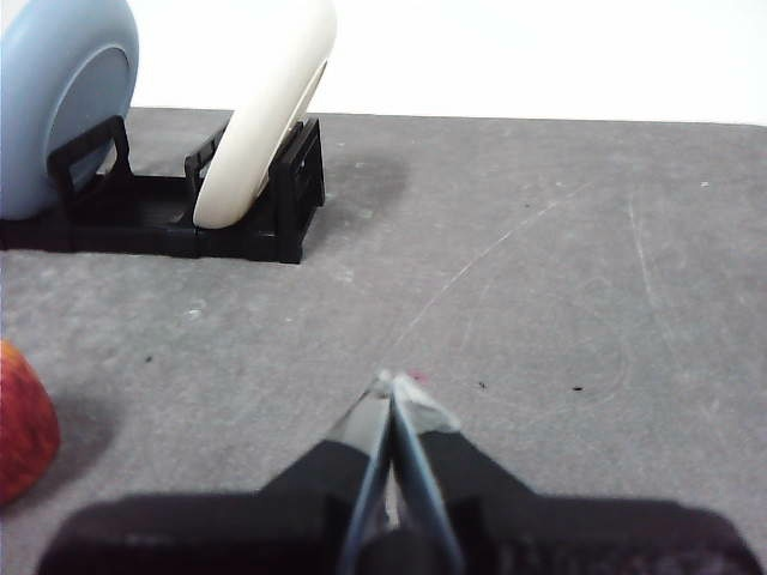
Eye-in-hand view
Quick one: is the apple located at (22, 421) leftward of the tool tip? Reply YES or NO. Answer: YES
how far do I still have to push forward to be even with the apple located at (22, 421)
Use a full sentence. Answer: The along-axis distance from the fingertips to the apple located at (22, 421) works out to 7.8cm.
